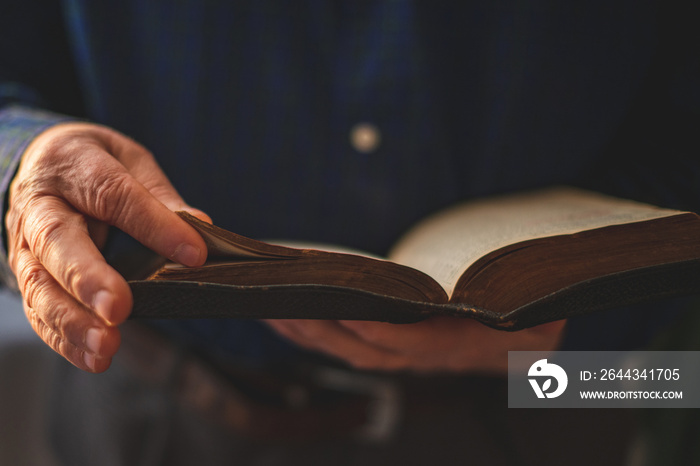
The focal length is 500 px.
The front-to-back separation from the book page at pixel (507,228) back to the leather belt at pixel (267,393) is 11 centimetres.
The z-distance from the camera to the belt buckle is 32 centimetres.
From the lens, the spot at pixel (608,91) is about 28 centimetres away.
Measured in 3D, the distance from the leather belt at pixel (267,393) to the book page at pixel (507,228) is 19 centimetres.
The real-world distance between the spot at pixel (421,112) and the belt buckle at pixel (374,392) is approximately 17 centimetres.
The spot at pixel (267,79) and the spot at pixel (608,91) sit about 19 centimetres from each other.
